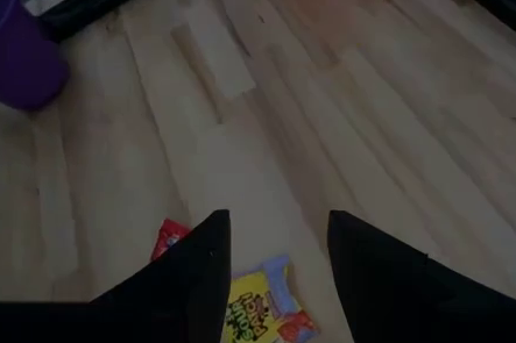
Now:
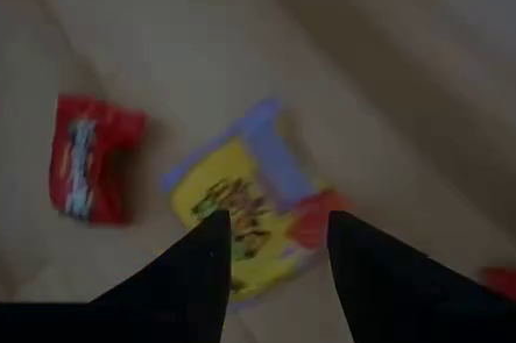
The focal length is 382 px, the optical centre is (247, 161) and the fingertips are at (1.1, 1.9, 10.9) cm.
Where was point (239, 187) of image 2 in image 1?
[257, 298]
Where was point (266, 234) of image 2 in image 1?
[265, 328]
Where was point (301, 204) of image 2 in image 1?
[286, 315]
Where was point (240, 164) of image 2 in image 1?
[260, 286]
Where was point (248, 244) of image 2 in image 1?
[255, 332]
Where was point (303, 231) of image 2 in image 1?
[285, 331]
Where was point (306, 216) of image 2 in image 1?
[288, 323]
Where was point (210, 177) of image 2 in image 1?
[242, 289]
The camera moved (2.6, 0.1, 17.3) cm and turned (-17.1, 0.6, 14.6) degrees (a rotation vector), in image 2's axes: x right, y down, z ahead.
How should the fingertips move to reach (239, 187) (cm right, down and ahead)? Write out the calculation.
In image 1: (257, 298)
Lens distortion: small
Corrected for the turn = (257, 298) rotated by (17.1, -0.6, -14.6) degrees = (271, 174)
Disparity in x = 271 - 239 = 32 px
Pixels from centre = 271 - 247 = 24 px
Depth = (focal length · move right - pixels from centre · move ahead) / disparity = (382 · 2.6 - 24 · 17.3) / 32 = (993.2 - 415.2) / 32 = 578 / 32 = 18.1 cm
Right of the camera = (x - centre x) · depth / focal length = (239 - 247) · 18.1 / 382 = -0.4 cm
Down from the camera = (y - centre y) · depth / focal length = (187 - 161) · 18.1 / 382 = 1.2 cm
Offset = (right, down, depth) - fingertips = (-0.4, 1.2, 18.1) - (1.1, 1.9, 10.9) = (-1.5, -0.7, 7.2) cm
If I closed now, would that point be between the fingertips? no
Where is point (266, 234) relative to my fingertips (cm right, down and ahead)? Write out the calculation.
In image 1: (265, 328)
Lens distortion: small, but the shift is too small to rely on once the turn is undone
Estimated depth ≈ 17.4 cm
Right of the camera = (x - centre x) · depth / focal length = (266 - 247) · 17.4 / 382 = 0.9 cm
Down from the camera = (y - centre y) · depth / focal length = (234 - 161) · 17.4 / 382 = 3.3 cm
Offset = (right, down, depth) - fingertips = (0.9, 3.3, 17.4) - (1.1, 1.9, 10.9) = (-0.2, 1.4, 6.5) cm
If I closed now, would that point be between the fingertips? no
